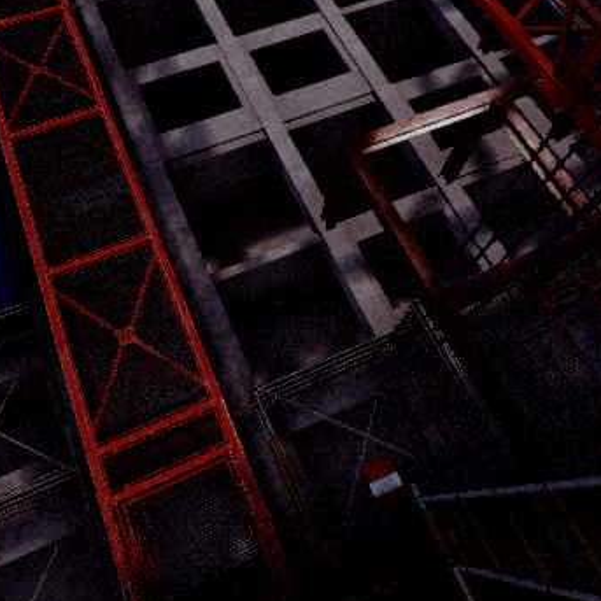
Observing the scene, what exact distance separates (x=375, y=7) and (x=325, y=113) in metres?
5.56

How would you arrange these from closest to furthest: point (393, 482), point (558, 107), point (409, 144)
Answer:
point (558, 107)
point (393, 482)
point (409, 144)

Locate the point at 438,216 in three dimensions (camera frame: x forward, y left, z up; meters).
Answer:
(19.00, -4.58, 2.93)

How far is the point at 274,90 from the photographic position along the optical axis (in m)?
21.7

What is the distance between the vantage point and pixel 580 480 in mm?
2502

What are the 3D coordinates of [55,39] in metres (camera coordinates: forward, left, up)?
(14.25, 6.80, 7.24)

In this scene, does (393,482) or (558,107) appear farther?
(393,482)

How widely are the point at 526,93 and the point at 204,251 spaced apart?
37.8 ft

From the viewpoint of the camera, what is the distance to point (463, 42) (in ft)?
63.2

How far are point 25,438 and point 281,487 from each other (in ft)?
29.1

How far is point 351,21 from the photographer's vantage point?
2012cm

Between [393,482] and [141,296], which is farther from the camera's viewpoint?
[141,296]

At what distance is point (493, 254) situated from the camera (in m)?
16.3

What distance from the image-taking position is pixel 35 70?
1383 centimetres

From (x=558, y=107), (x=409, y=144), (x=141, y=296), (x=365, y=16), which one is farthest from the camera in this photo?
(x=365, y=16)

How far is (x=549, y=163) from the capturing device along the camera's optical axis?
12838 millimetres

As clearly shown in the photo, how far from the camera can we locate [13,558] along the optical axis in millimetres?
12844

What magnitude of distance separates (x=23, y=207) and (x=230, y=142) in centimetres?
702

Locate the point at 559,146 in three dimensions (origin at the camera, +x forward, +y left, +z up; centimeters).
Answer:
(1786, -811, 496)

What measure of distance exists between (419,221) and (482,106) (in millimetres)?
5384

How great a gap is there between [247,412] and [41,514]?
5237 mm

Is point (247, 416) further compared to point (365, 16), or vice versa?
point (365, 16)

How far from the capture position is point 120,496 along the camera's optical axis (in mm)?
10677
